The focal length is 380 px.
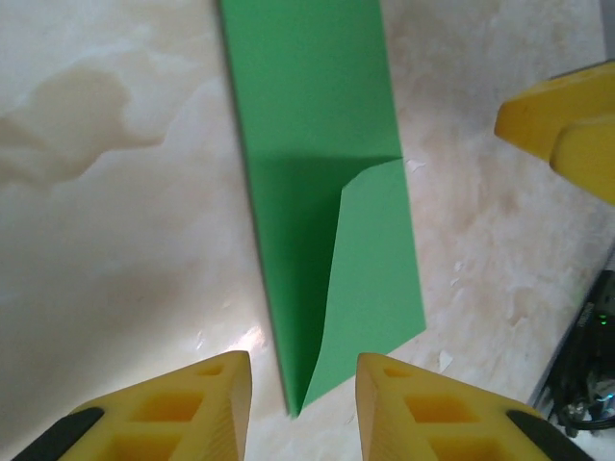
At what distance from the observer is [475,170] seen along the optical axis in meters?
0.252

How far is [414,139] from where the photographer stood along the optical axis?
20.9 centimetres

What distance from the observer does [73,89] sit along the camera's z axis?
105mm

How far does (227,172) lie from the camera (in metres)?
0.136

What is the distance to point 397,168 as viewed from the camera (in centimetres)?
19.8

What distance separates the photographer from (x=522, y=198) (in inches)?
11.73

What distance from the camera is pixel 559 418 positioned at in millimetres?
329

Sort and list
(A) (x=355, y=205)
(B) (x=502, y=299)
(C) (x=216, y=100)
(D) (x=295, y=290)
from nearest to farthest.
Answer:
(C) (x=216, y=100) → (D) (x=295, y=290) → (A) (x=355, y=205) → (B) (x=502, y=299)

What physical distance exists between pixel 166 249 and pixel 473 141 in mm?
211

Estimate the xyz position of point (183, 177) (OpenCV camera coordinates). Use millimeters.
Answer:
(-41, -18, 125)

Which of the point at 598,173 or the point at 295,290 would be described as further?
the point at 295,290

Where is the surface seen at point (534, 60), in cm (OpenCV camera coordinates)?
(19.2, -14.4, 32.2)

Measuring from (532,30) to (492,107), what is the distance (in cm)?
11.4

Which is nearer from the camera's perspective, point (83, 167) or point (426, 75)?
point (83, 167)

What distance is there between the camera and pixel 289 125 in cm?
15.4

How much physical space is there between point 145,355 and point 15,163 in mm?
65

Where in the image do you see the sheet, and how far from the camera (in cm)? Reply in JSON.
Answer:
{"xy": [312, 143], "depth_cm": 16.2}

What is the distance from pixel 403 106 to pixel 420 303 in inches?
4.22
